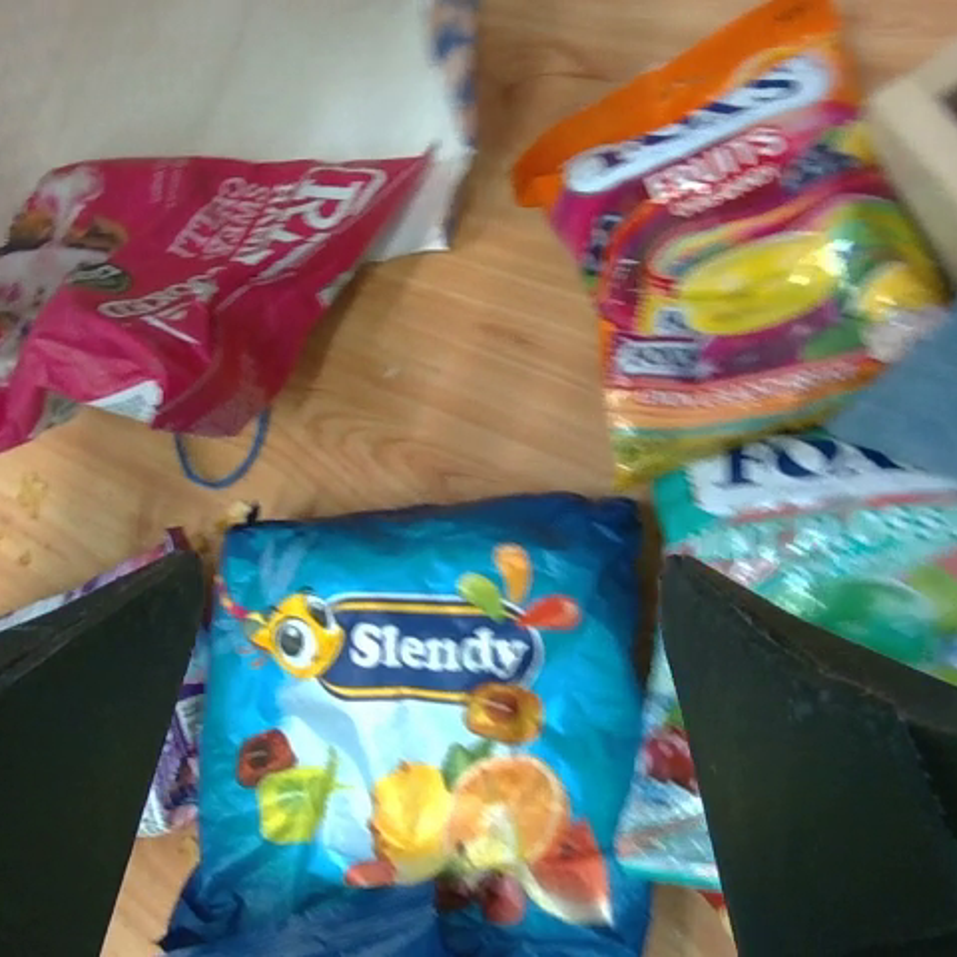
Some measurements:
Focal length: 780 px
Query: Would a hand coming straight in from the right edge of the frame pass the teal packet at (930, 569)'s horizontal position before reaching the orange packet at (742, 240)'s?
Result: yes
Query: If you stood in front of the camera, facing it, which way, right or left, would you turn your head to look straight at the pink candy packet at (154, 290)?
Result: right
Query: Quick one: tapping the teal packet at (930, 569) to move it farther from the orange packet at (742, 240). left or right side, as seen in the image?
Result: left
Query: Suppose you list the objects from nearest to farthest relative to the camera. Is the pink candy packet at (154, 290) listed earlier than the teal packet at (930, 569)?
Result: no
